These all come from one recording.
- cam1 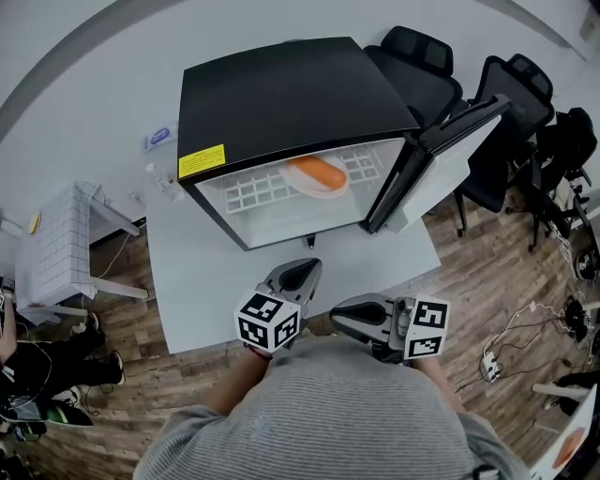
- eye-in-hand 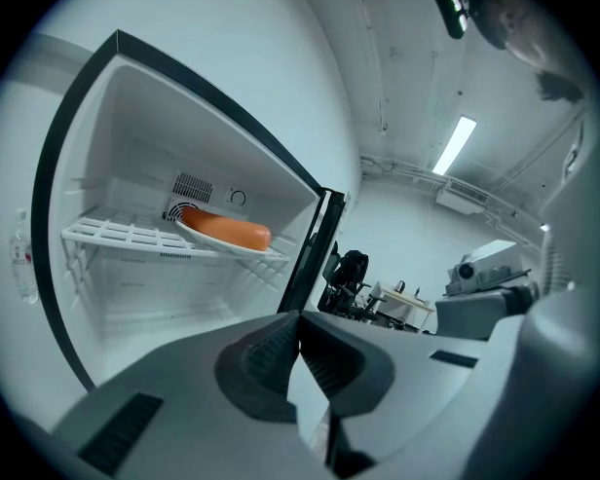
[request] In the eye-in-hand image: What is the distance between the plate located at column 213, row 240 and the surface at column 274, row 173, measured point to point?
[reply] I get 5.9 inches.
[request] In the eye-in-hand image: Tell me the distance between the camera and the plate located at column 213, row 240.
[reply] Around 7.5 inches.
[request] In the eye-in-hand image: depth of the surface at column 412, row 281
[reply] Estimated at 95.6 inches.
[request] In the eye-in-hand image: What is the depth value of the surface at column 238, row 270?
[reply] Estimated at 16.5 inches.
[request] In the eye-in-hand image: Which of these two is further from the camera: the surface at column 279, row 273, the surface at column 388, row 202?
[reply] I think the surface at column 388, row 202.
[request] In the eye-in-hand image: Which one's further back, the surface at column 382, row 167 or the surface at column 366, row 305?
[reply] Looks like the surface at column 382, row 167.
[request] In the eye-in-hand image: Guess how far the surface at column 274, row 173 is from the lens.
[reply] It's about 9.5 inches away.
